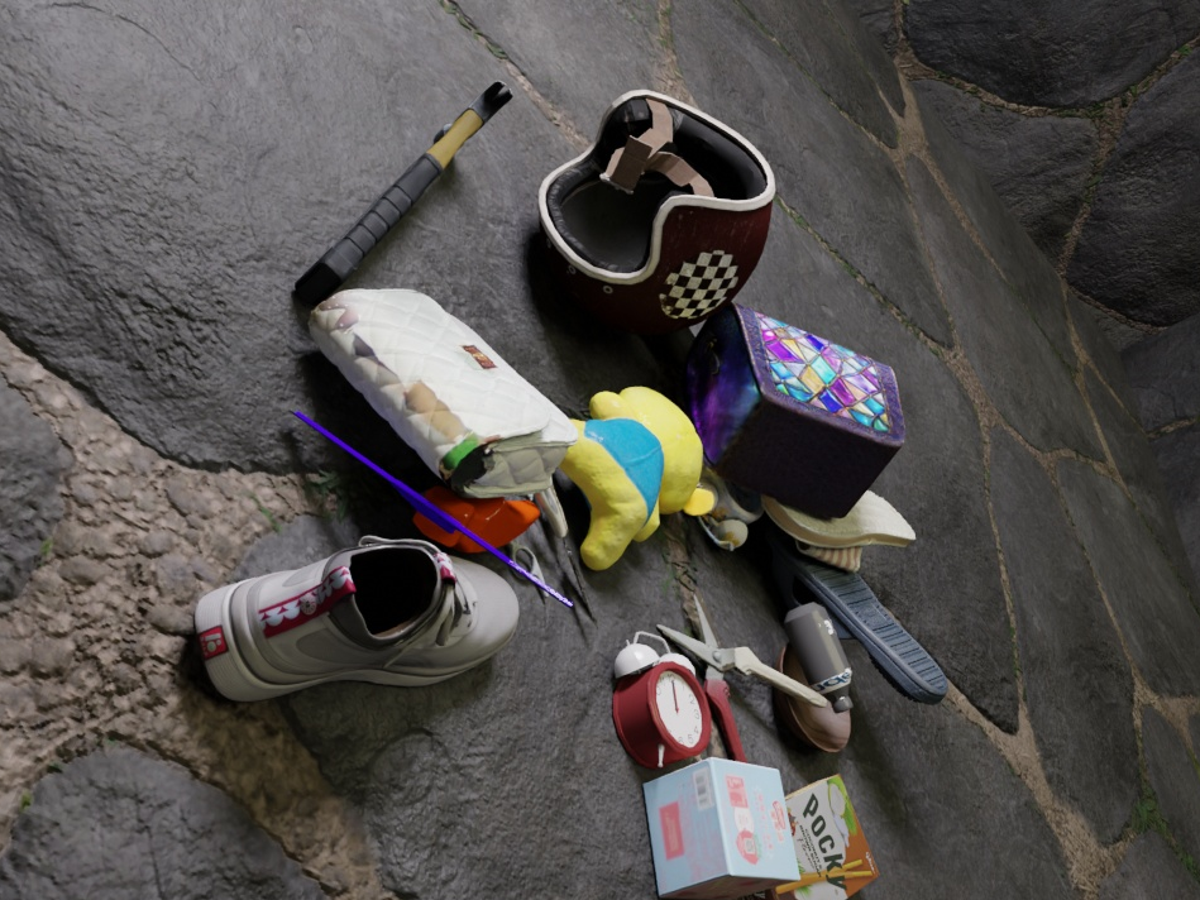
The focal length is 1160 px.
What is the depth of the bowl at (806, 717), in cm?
118.4
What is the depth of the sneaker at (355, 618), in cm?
76.1
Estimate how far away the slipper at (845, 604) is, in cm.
124.6
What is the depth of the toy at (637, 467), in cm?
109.1
